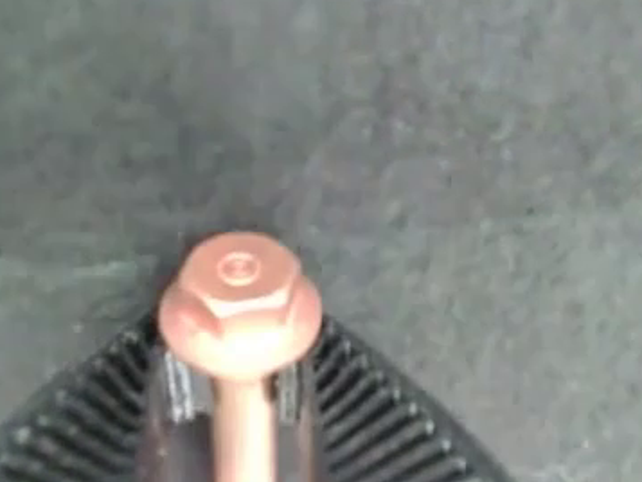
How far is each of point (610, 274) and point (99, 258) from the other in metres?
0.080

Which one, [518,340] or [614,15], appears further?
[518,340]

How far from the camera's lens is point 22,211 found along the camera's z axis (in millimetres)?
116

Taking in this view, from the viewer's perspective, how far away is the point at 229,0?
9.6 cm

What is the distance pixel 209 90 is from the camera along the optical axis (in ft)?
0.342

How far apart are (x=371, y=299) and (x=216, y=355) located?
31 millimetres

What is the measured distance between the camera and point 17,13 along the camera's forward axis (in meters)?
0.096

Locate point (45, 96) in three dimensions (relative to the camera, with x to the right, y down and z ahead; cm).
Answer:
(-3.5, -1.9, 10.4)

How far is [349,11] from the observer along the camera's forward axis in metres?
0.097

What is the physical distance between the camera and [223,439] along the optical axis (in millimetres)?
131

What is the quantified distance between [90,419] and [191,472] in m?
0.068

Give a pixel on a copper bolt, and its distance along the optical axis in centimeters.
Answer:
(234, 389), 12.2 centimeters

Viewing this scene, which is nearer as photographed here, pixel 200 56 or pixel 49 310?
pixel 200 56

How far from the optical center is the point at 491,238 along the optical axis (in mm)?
123

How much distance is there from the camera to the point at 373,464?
9.8 cm

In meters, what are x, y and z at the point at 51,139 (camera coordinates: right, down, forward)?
(-0.036, -0.014, 0.108)
